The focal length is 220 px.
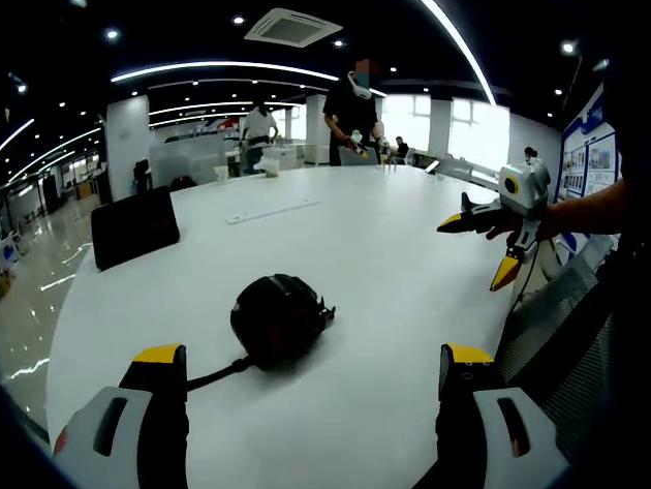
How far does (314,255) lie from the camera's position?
1.337 ft

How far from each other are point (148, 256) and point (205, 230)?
0.165m

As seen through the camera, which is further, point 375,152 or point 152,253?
point 375,152

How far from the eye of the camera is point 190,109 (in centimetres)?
434.2

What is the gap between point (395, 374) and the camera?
0.198 m

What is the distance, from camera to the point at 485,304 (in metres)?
0.286

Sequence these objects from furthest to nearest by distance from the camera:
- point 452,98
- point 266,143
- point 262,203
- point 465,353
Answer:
point 452,98, point 266,143, point 262,203, point 465,353

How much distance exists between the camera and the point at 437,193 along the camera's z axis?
0.978 meters

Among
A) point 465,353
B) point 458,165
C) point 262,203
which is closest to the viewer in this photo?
point 465,353

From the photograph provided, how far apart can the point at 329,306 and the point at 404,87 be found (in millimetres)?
6206

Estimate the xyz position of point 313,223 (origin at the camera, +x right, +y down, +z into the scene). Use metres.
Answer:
(-0.030, -0.051, 0.542)

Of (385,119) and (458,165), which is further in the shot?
(385,119)

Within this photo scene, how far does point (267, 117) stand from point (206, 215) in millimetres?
2599

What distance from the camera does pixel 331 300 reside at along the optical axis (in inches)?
11.94

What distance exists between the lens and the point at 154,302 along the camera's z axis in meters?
0.259

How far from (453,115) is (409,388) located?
563.9cm

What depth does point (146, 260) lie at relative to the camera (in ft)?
1.163

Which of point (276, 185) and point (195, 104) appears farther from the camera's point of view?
point (195, 104)

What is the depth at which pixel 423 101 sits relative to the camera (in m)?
4.236

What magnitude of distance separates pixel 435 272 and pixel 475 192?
47.57 inches

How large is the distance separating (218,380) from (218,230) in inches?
15.54

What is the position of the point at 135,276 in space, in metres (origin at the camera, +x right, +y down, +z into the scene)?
(-0.369, 0.062, 0.304)

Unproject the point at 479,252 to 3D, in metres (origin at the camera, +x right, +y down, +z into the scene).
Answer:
(0.387, 0.020, 0.447)
